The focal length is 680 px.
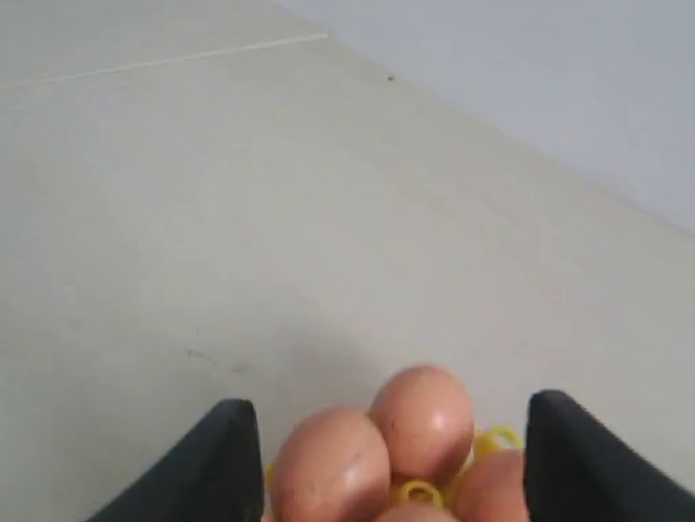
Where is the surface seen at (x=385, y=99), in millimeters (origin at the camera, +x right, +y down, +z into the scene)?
(35, -148, 622)

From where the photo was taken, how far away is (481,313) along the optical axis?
0.40 meters

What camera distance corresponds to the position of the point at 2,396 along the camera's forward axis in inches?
12.81

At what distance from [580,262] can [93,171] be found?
0.34 m

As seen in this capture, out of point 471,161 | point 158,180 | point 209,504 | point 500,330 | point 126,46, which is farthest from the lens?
point 126,46

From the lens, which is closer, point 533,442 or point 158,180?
point 533,442

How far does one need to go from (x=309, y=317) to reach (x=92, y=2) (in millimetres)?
528

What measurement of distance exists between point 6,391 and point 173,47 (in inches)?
16.85

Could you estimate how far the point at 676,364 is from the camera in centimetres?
38.1

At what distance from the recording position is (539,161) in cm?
55.8

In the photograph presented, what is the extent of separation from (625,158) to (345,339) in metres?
0.28

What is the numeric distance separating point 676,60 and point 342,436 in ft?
1.22

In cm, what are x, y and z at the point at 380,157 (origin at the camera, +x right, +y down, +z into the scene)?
(2.6, -8.2, 53.7)

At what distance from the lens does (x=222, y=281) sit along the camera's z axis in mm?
402

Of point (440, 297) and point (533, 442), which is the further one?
point (440, 297)

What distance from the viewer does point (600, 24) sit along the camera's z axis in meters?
0.49

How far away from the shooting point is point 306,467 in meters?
0.23

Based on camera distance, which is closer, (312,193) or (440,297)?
(440,297)

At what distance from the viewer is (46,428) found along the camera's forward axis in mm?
313

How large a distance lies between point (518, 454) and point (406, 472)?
0.143ft

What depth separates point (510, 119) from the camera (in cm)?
58.3

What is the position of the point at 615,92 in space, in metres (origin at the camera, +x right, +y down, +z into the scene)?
(0.198, -0.125, 0.497)

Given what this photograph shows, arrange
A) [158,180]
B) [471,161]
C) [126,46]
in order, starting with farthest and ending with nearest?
[126,46], [471,161], [158,180]
